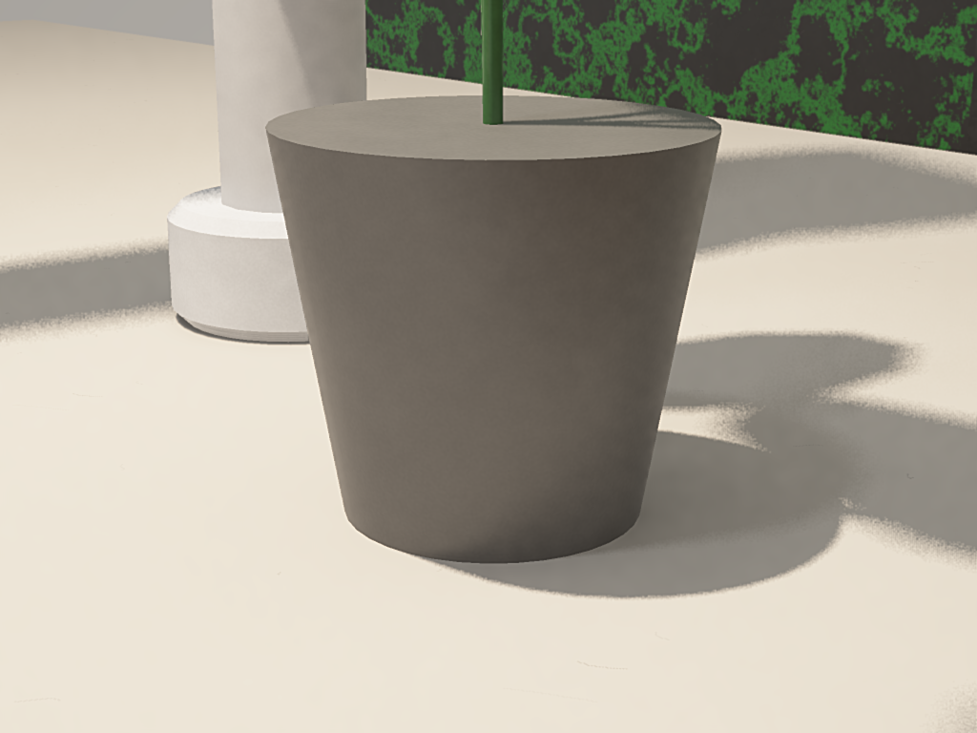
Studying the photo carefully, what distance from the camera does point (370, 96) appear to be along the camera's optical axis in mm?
992

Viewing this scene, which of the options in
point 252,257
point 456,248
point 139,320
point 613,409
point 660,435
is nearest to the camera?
point 456,248

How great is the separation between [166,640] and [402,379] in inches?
2.47

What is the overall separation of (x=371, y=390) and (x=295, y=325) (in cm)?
15.5

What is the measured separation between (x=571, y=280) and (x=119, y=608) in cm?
10.0

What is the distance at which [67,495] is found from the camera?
0.336 m

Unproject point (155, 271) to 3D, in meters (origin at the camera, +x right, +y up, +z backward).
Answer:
(-0.113, 0.032, -0.534)

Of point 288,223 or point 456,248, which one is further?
point 288,223

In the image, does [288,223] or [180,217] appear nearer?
[288,223]

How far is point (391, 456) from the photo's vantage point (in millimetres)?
299

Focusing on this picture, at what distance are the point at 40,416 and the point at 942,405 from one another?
0.225 metres

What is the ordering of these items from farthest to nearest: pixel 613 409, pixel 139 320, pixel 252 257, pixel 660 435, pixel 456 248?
1. pixel 139 320
2. pixel 252 257
3. pixel 660 435
4. pixel 613 409
5. pixel 456 248

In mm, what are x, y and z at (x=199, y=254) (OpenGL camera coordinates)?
(-82, 32, -448)

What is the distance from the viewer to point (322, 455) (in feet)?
1.181

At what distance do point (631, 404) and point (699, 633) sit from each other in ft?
0.157

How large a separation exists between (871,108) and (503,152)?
3362 millimetres

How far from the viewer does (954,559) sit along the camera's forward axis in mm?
305

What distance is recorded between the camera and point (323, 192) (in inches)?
11.12

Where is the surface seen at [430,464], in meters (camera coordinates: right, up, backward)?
(-0.011, -0.018, -0.295)

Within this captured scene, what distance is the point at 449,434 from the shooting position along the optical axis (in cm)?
29.1

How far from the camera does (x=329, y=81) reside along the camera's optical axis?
17.54 inches

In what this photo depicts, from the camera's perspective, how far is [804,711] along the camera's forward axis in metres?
0.248
